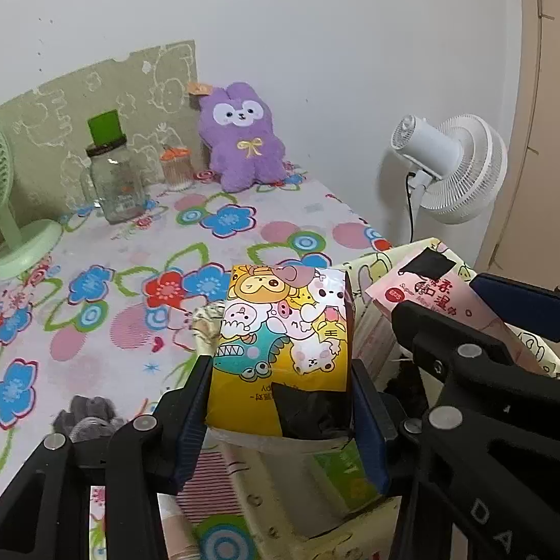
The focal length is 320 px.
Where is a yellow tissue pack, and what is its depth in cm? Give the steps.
Position in the image: (286, 330)
Endpoints: (218, 343), (349, 358)
Apparent span = √((349 - 218)² + (358 - 343)²) = 132 px
Real span ≈ 4.6 cm
Depth = focal length × real span / apparent span = 320 × 4.6 / 132 = 11.2 cm
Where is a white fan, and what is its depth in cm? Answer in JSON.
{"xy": [457, 159], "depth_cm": 59.3}
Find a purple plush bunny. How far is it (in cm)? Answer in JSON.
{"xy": [235, 122], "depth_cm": 49.0}
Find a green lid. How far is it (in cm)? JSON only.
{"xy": [104, 126], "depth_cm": 38.7}
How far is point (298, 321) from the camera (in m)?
0.117
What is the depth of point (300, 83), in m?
0.574
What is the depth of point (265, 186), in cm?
53.4
